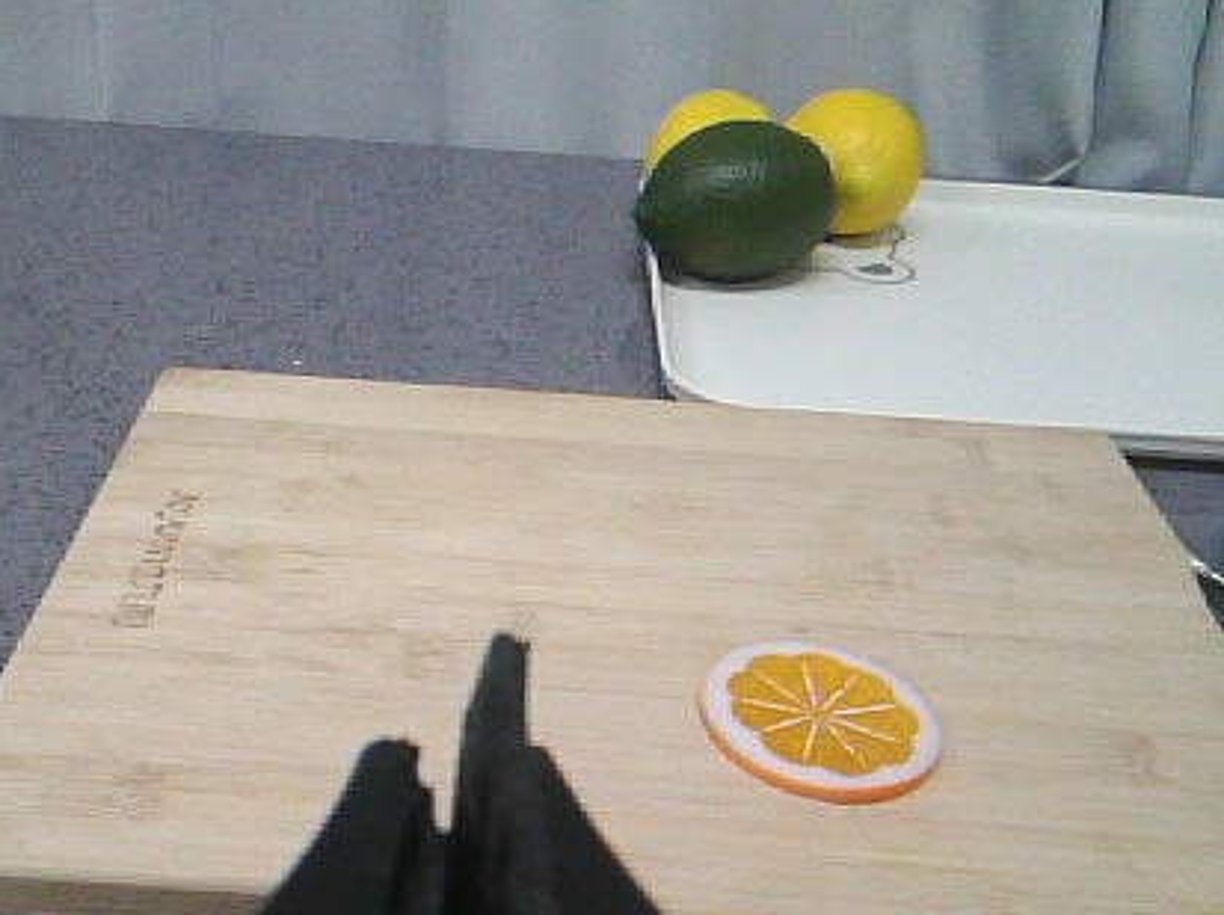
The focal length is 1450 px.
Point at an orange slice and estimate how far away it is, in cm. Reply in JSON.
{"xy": [813, 718], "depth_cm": 35.8}
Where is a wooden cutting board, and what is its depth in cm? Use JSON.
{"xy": [300, 555], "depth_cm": 41.4}
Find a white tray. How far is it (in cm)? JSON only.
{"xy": [1175, 324], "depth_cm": 62.1}
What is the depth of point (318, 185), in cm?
72.9
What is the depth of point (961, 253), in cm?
68.3
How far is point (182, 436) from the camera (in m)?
0.469
